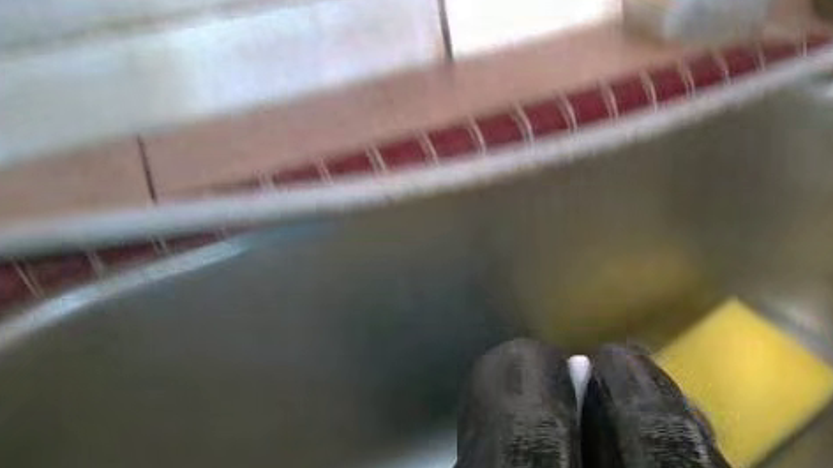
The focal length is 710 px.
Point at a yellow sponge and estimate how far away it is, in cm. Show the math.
Location: (757, 387)
Edge pixels: (704, 318), (795, 431)
Span in the image = √((795 − 704)² + (431 − 318)²) = 145 px
Physical span ≈ 6.8 cm
Distance from the camera = focal length × physical span ÷ span in the image = 710 × 6.8 ÷ 145 = 33.3 cm
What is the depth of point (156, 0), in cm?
25.2
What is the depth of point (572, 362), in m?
0.092
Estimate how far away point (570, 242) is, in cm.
28.4
